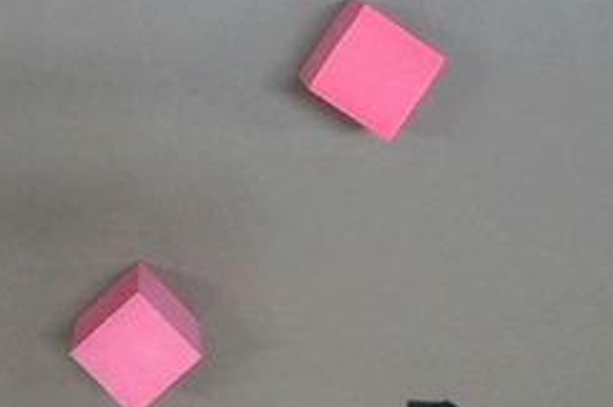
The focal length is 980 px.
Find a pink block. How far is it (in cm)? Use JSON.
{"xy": [136, 340], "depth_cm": 60.1}
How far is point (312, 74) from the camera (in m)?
0.599
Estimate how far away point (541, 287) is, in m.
0.661
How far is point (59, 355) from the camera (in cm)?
66.4
